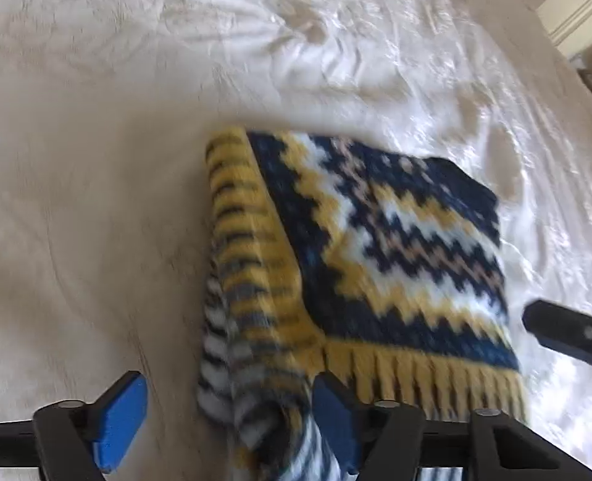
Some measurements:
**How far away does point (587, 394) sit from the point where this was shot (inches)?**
about 14.9 inches

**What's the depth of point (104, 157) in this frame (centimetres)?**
about 20.0 centimetres

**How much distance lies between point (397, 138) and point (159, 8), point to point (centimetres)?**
about 20.5 centimetres

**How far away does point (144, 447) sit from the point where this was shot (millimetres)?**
about 152 millimetres

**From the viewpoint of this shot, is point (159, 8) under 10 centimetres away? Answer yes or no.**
no

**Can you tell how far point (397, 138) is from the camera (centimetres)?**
about 35.9 centimetres

